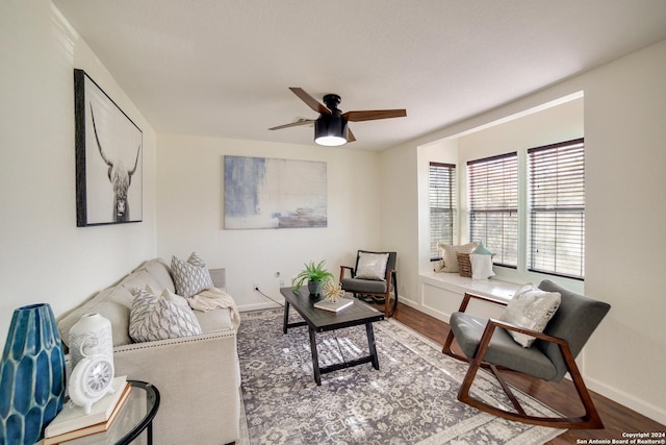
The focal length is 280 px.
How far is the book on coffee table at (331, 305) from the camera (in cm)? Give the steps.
Opposite edges: (313, 306), (353, 303)
True size: about 36.3 cm
Apparent size = sqrt((353 - 313)^2 + (306 - 303)^2) = 40 px
Distance = focal length * true size / apparent size = 280 * 36.3 / 40 = 254.1 cm
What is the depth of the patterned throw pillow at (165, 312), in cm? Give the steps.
Opposite edges: (128, 325), (200, 325)
True size: about 39.0 cm
Apparent size = 200 - 128 = 72 px
Distance = focal length * true size / apparent size = 280 * 39.0 / 72 = 151.7 cm
